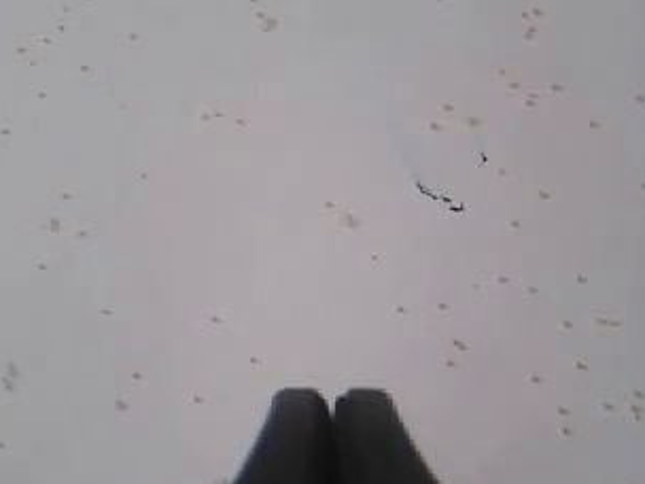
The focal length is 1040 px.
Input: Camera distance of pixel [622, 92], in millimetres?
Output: 281 millimetres.
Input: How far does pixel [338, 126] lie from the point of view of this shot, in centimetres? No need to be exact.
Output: 31 centimetres.
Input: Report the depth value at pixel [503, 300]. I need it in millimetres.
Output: 288 millimetres.
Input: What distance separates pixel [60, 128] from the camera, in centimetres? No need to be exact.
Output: 33 centimetres.
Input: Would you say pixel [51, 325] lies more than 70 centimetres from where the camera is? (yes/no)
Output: No.
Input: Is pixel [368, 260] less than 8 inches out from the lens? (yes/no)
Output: No.
